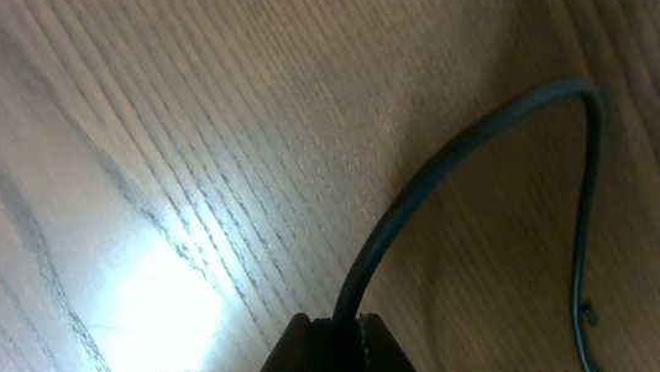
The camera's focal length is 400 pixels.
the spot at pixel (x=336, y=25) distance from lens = 168 millimetres.
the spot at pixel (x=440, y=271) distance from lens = 177 millimetres.
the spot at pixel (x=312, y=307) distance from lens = 179 millimetres.
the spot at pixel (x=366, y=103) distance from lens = 171 millimetres.
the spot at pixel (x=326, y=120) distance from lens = 172 millimetres.
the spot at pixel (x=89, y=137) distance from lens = 174 millimetres.
